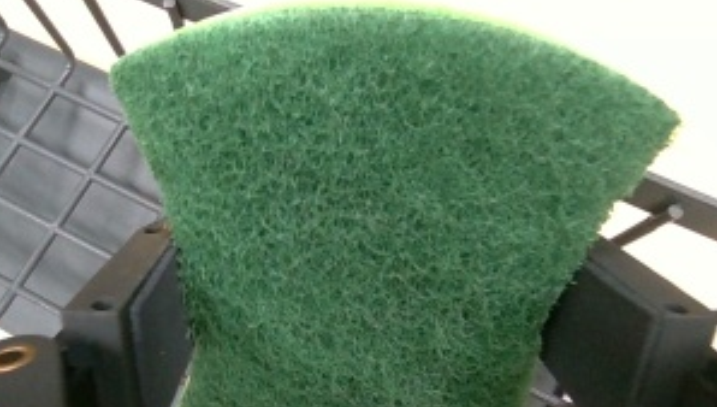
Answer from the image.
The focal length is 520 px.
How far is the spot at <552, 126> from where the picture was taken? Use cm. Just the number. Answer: 6.6
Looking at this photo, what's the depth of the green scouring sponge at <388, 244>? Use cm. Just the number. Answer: 7.2
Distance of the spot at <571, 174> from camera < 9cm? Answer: Yes.
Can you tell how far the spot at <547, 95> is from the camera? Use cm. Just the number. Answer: 6.5
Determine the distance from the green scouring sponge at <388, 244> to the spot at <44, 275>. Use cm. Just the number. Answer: 14.5
